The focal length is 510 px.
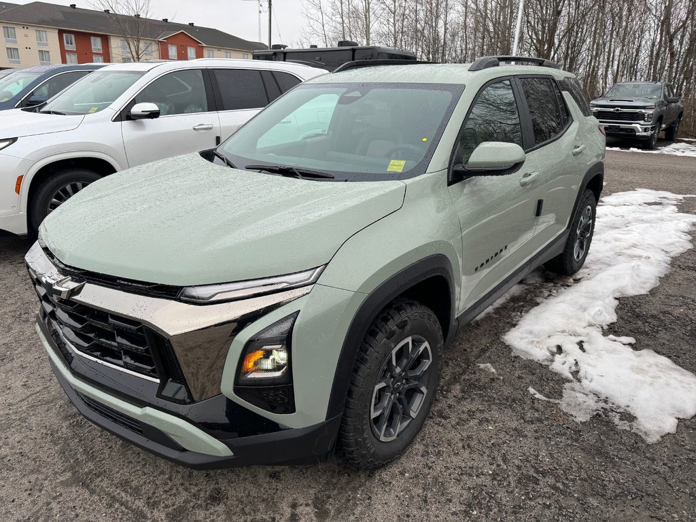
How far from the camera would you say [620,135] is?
598 inches

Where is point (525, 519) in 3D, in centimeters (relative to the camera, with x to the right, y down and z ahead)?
(73, 106, 211)

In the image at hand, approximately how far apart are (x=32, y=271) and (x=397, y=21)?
3156 centimetres

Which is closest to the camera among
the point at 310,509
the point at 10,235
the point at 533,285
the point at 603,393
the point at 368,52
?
the point at 310,509

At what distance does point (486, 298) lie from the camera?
3049 mm

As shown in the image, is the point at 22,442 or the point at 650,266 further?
the point at 650,266

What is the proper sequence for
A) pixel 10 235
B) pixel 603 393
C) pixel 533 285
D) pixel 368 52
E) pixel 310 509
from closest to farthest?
pixel 310 509
pixel 603 393
pixel 533 285
pixel 10 235
pixel 368 52

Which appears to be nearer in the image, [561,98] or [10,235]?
[561,98]

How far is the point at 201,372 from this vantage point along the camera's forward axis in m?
1.72

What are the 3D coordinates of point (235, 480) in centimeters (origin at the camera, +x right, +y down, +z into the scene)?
(-51, 99, 231)

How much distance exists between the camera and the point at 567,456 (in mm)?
2467

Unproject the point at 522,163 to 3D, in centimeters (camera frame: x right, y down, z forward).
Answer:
(88, -49, 258)

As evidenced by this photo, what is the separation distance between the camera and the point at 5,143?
4.61 meters

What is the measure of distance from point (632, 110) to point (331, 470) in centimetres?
1578

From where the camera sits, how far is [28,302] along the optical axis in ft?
13.4

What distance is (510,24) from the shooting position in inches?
960

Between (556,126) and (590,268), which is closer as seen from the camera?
(556,126)

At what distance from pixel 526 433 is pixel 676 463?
2.22ft

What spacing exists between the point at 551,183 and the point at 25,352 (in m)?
3.71

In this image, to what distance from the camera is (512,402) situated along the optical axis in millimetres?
2889

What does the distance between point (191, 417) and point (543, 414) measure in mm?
1931

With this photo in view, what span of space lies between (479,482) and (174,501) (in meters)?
1.34

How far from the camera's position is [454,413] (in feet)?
9.14
